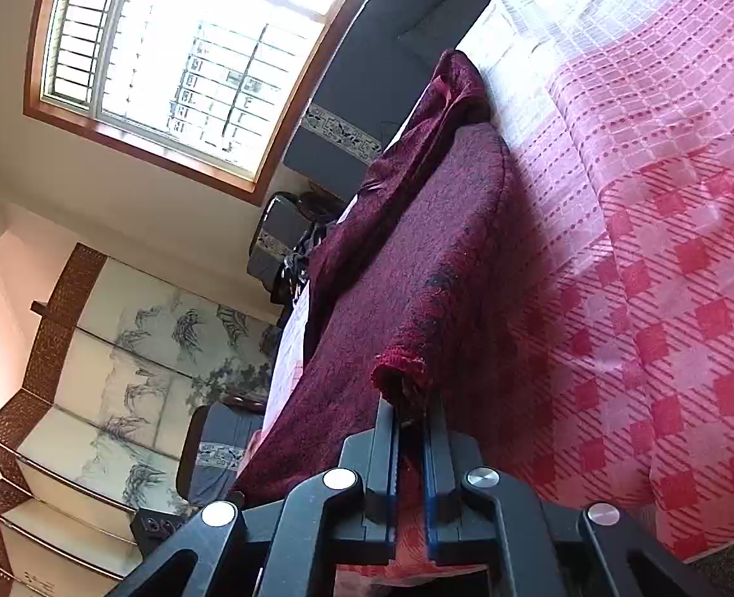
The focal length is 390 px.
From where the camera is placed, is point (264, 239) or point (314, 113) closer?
point (314, 113)

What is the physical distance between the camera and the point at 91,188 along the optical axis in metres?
1.87

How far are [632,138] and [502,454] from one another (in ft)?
0.56

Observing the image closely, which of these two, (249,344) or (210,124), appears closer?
(210,124)

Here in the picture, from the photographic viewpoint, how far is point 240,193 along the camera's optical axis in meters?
1.92

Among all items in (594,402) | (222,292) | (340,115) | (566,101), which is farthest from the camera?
(222,292)

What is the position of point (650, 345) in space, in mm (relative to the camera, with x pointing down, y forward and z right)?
(17, 110, 98)

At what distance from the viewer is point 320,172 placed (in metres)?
1.60

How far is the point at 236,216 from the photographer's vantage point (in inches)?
79.21

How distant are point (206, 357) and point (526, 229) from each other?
2.22m

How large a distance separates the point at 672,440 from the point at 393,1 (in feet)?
4.61

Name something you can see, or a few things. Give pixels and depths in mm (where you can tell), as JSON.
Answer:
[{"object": "folding screen", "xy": [93, 409], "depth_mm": 1743}, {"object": "garment", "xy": [399, 275]}]

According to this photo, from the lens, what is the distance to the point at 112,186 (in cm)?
187.8

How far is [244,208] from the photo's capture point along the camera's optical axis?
197.5 centimetres

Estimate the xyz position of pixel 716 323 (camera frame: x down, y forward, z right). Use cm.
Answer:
(0.8, 9.1, 11.5)

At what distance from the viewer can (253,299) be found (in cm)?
236.7

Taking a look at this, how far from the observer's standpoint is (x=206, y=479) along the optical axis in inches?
60.28

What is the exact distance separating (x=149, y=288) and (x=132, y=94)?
1141 mm
